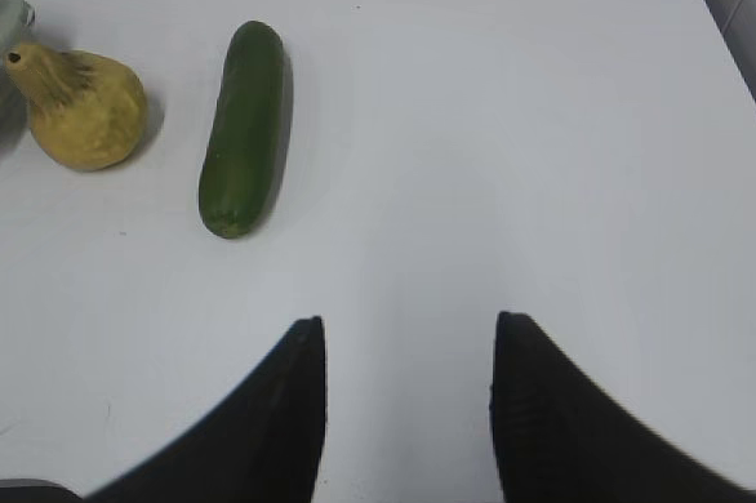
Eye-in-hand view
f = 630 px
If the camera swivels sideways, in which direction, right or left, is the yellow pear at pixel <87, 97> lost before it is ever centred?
right
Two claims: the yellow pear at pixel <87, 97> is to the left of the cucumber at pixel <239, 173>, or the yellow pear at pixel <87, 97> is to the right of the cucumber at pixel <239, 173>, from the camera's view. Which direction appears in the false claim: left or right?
right
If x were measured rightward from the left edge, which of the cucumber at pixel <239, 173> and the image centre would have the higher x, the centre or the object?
the centre
